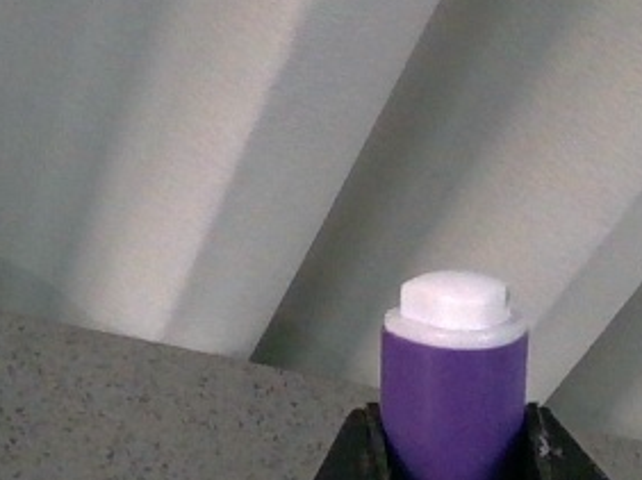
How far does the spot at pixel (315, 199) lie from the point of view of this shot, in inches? Approximately 14.6 in
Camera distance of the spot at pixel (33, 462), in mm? Approximately 320 mm
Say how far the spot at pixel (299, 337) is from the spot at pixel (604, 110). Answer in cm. Approximately 18.0 cm
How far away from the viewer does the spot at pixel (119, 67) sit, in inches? Approximately 14.0 in
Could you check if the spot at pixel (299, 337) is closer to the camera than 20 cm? Nope
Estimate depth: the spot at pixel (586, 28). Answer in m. Approximately 0.343 m
